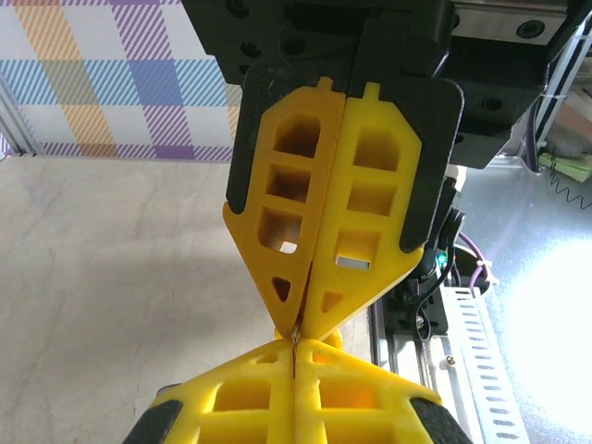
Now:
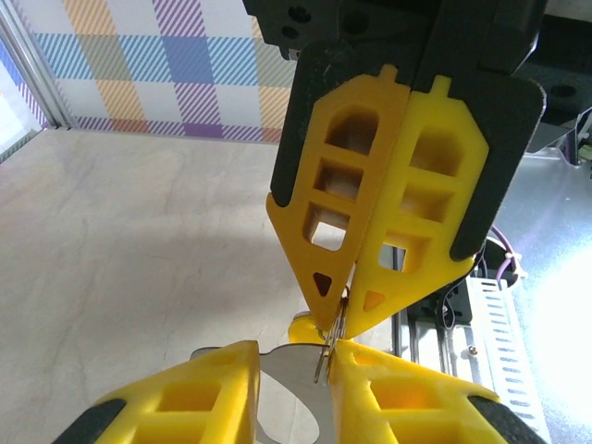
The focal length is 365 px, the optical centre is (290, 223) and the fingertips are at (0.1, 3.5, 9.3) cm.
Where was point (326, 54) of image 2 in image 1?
[270, 71]
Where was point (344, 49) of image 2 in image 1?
[285, 67]
